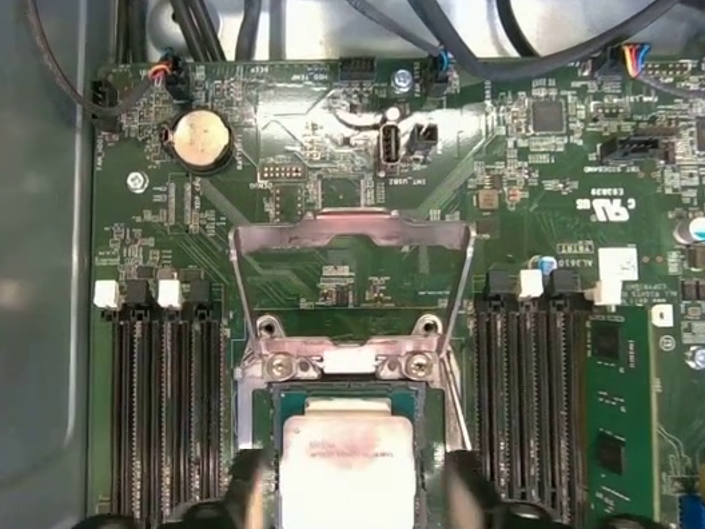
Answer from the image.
the motherboard near x=541, y=203 z distance from camera (meters)	0.189
the surface at x=263, y=283 depth (meters)	0.183
distance from camera to the surface at x=224, y=205 (meters)	0.184
Euclidean the surface at x=46, y=20–the cpu cover near x=355, y=230 (meters)	0.118
sensor-to-surface at x=680, y=18 distance (meters)	0.205
